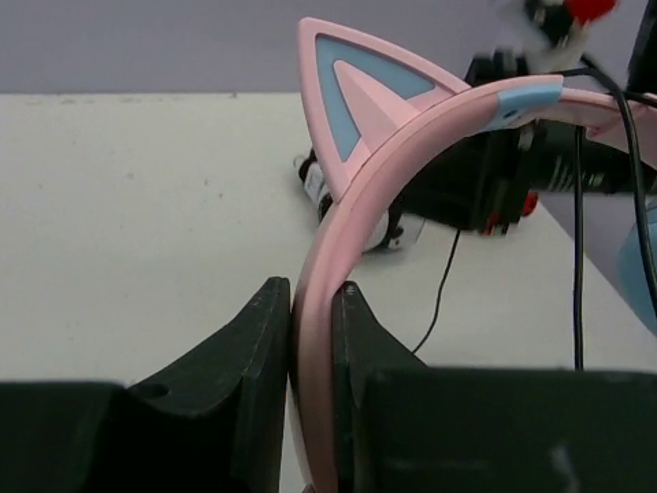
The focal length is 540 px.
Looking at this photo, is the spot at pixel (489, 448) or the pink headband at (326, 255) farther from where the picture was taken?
pink headband at (326, 255)
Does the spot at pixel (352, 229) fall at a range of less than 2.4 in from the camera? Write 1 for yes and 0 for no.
0
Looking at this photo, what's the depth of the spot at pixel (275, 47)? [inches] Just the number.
30.3
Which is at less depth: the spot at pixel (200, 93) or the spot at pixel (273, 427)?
spot at pixel (273, 427)
